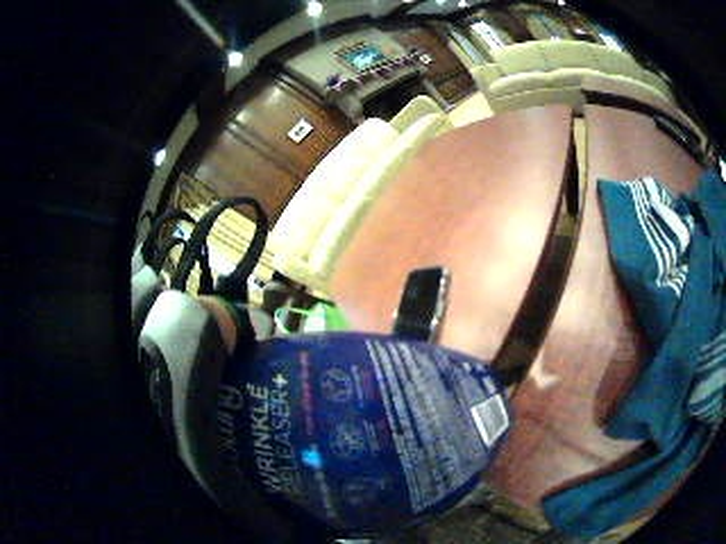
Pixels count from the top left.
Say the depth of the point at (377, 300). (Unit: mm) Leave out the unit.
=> 360
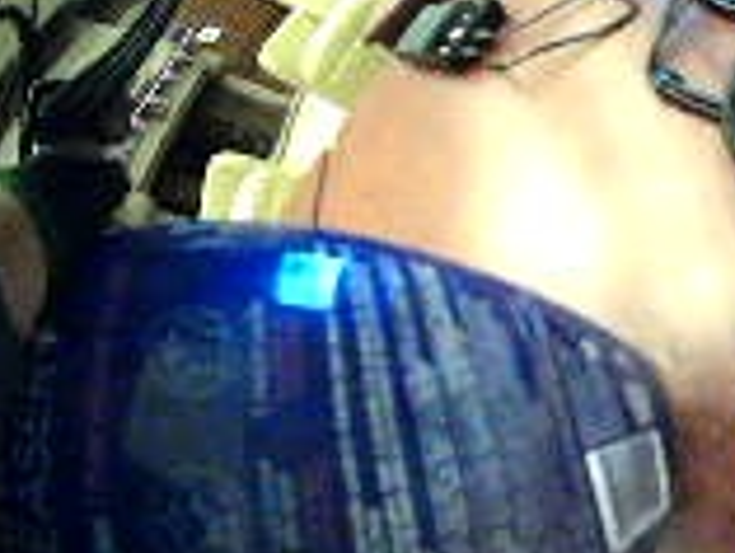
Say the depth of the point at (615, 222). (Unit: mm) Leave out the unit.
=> 139
